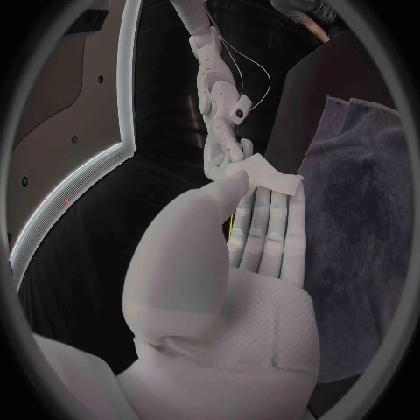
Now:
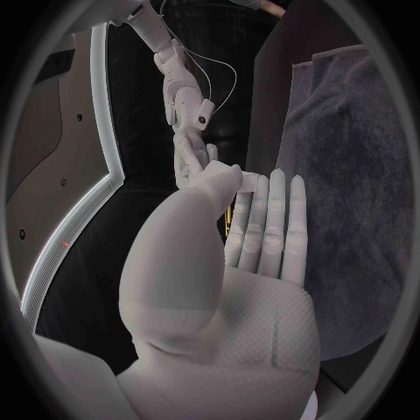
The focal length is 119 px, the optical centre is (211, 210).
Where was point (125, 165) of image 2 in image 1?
[138, 138]
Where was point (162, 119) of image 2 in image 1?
[180, 103]
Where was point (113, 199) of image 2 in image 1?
[120, 168]
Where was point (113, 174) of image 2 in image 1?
[124, 144]
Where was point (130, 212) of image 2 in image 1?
[136, 185]
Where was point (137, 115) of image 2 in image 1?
[159, 92]
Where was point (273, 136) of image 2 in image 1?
[293, 156]
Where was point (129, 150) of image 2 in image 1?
[144, 123]
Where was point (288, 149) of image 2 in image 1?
[306, 175]
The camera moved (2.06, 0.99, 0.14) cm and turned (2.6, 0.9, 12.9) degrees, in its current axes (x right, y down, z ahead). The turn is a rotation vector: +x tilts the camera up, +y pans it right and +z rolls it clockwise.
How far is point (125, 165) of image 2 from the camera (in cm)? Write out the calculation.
Same point in image 1: (138, 138)
Lens distortion: too large to triangulate
Depth by eye ≈ 136.7 cm
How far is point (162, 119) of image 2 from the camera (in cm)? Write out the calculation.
Same point in image 1: (180, 103)
Lens distortion: too large to triangulate
Depth by eye ≈ 101.4 cm
